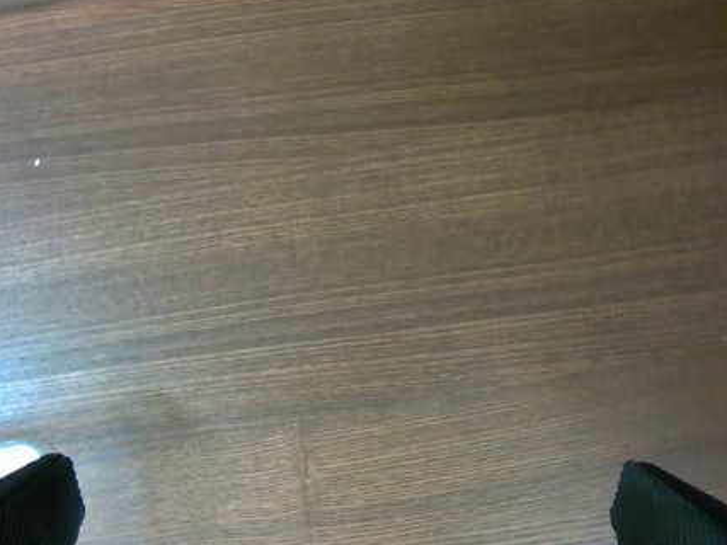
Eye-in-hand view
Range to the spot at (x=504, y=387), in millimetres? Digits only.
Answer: 309
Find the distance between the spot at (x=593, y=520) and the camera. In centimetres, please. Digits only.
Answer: 29.6
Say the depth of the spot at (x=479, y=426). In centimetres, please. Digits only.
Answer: 30.4
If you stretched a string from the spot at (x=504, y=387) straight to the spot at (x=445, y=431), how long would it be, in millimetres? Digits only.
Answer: 41
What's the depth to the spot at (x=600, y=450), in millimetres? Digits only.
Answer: 304
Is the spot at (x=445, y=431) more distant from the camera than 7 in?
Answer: yes
